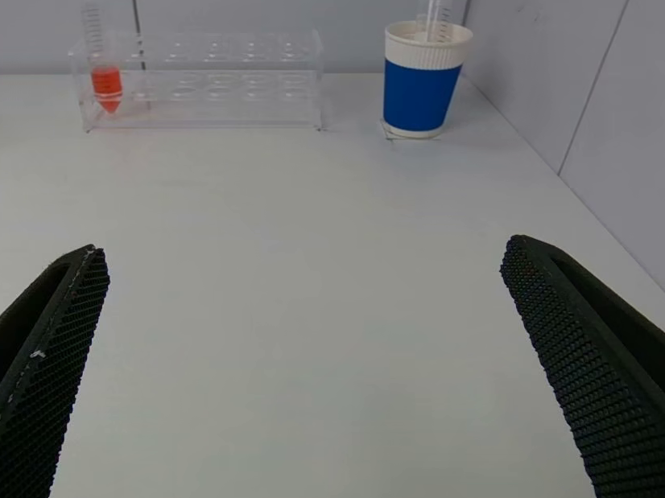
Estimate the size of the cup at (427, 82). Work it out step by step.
Actual size ≈ 8.9 cm
Edges: (426, 138), (428, 41)
Apparent size = √((428 − 426)² + (138 − 41)²) = 97 px
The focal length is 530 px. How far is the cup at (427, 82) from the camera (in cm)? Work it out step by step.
Distance = focal length × actual size / apparent size = 530 × 8.9 / 97 = 48.6 cm
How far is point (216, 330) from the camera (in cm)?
30.3
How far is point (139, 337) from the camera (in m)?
0.299
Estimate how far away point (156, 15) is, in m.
0.628
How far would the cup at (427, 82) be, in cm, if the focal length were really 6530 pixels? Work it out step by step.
Distance = focal length × actual size / apparent size = 6530 × 8.9 / 97 = 599.1 cm
